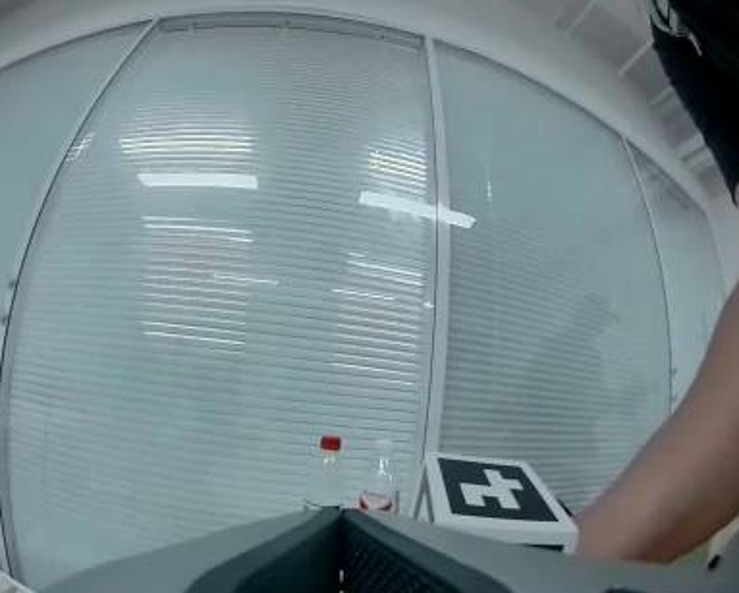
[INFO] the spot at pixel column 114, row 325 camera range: 21 in
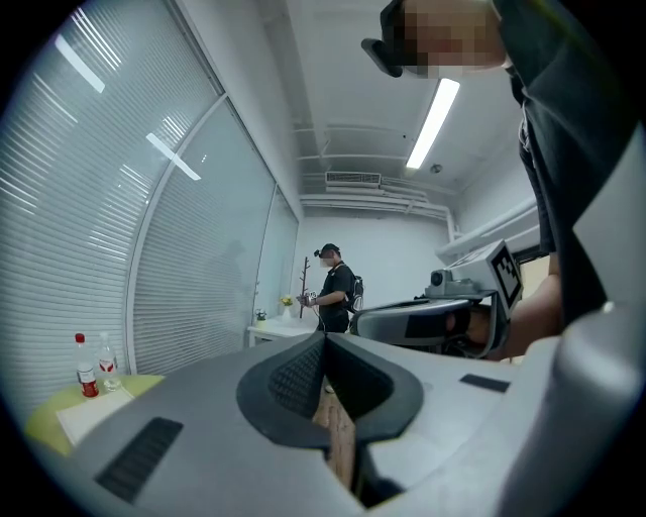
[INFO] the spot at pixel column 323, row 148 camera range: 85 in
